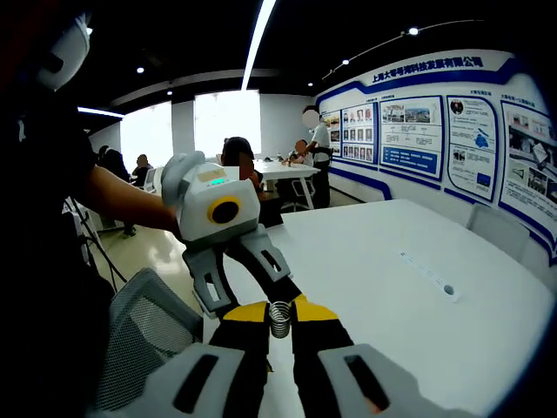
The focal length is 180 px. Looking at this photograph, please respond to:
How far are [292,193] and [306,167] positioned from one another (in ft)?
1.416

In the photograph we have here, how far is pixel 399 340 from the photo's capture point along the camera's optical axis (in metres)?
0.236

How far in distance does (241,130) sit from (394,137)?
11.706 feet

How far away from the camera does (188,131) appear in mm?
3939

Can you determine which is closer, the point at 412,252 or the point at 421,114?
the point at 412,252

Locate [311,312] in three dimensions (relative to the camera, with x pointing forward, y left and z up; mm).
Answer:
(91, -16, -53)

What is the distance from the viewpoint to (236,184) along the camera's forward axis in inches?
5.54

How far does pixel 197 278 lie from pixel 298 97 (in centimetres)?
530.6

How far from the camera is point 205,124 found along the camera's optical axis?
3.988 meters

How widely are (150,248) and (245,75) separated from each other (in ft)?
11.180

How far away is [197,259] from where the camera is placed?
15.5 cm

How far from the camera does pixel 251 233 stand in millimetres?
185

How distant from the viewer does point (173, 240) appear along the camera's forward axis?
2271 millimetres

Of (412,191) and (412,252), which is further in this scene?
(412,191)

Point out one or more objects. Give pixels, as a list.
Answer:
- spring (278, 317)

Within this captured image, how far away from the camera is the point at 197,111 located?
381.0 cm

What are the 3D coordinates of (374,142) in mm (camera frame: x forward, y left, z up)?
(2622, -1561, 1228)

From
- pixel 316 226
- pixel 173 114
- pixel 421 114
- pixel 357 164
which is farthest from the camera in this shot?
pixel 173 114
